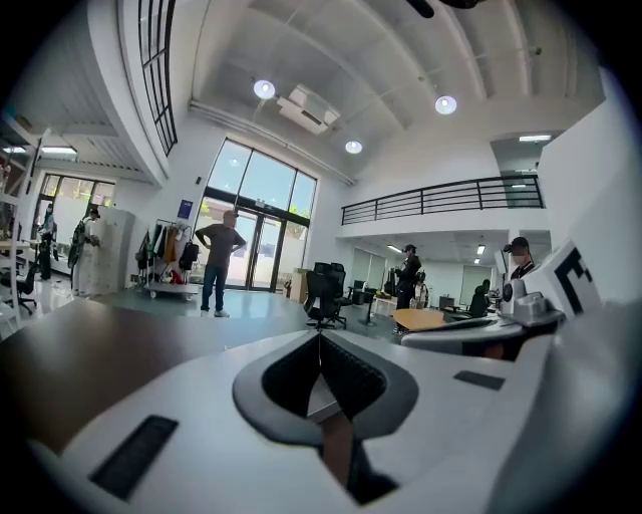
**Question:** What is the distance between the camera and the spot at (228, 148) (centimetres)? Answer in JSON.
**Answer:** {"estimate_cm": 363.4}

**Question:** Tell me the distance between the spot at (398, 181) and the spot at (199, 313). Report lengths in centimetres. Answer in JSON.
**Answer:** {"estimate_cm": 629.2}

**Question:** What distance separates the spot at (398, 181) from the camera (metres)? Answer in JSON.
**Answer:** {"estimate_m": 4.405}

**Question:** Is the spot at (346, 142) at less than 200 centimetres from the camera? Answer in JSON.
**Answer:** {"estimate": false}

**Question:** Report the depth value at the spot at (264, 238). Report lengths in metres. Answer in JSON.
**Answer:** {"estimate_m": 4.701}

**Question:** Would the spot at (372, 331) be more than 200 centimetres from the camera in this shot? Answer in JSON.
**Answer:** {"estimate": true}

